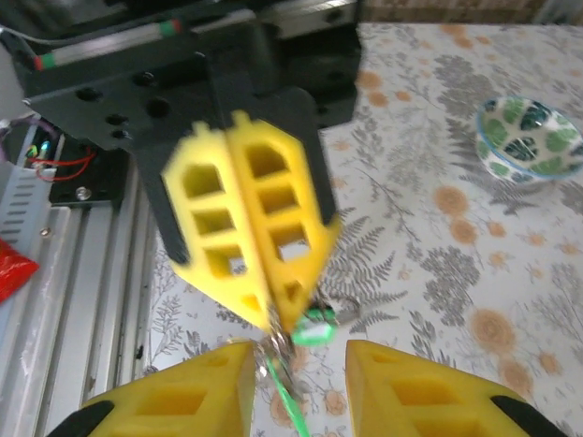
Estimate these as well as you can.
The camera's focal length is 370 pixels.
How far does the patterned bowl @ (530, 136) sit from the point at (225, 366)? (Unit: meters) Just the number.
0.50
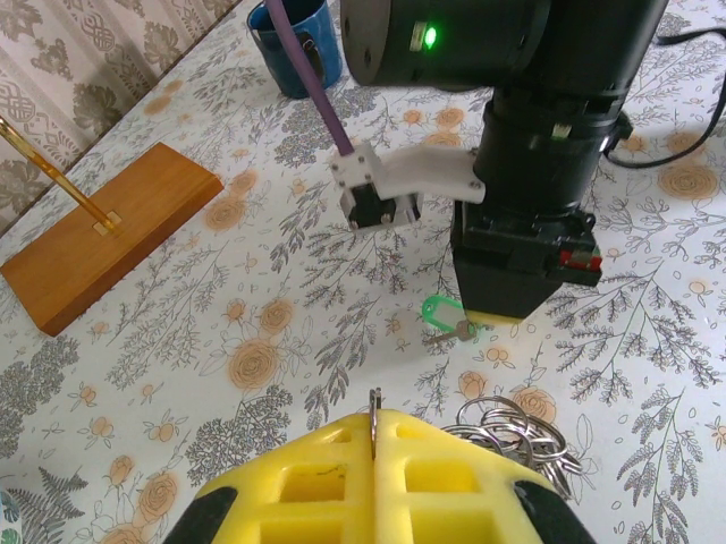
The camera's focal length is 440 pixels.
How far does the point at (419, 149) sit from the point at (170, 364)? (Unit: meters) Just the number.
0.26
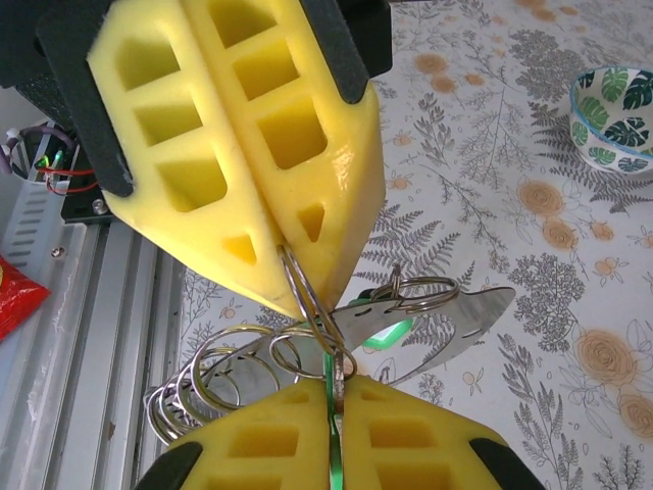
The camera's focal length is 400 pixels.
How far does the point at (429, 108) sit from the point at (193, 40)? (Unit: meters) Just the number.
0.40
